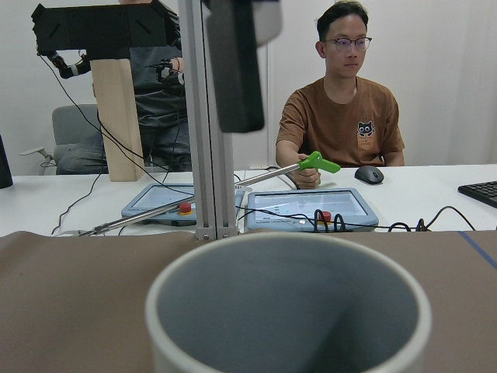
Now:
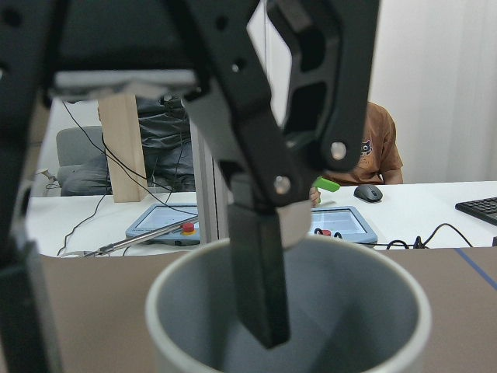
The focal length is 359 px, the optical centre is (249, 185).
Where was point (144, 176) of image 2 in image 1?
[140, 155]
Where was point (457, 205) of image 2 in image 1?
[459, 188]
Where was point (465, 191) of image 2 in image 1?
[467, 174]
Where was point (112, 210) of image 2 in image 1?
[108, 190]
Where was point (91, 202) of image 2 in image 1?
[86, 181]
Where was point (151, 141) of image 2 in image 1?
[147, 120]
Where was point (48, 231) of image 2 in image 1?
[42, 210]
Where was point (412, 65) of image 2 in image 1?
[417, 45]
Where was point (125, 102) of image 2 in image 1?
[121, 78]
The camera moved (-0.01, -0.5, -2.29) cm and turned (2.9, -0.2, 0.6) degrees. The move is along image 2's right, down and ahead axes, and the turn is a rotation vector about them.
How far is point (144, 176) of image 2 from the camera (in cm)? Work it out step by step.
In image 1: (140, 155)
Lens distortion: small
Without the rotation = (140, 155) rotated by (-2.9, 0.2, -0.6) degrees = (141, 174)
Parallax in x = 141 − 144 = -3 px, too small to triangulate
Depth by eye ≈ 129.7 cm
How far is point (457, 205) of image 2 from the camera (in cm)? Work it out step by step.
In image 1: (459, 188)
Lens distortion: small
Without the rotation = (459, 188) rotated by (-2.9, 0.2, -0.6) degrees = (461, 204)
Parallax in x = 461 − 457 = 4 px, too small to triangulate
Depth by eye ≈ 104.9 cm
